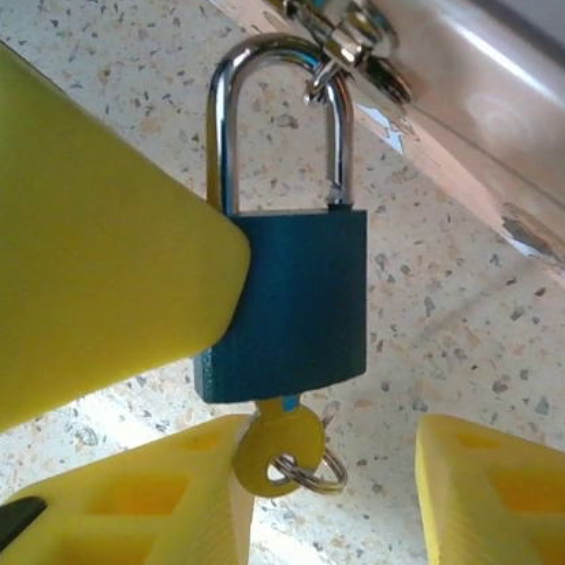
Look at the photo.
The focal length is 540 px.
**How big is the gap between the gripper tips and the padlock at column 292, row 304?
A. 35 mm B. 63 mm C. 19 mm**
A. 35 mm

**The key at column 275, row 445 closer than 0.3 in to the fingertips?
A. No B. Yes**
A. No

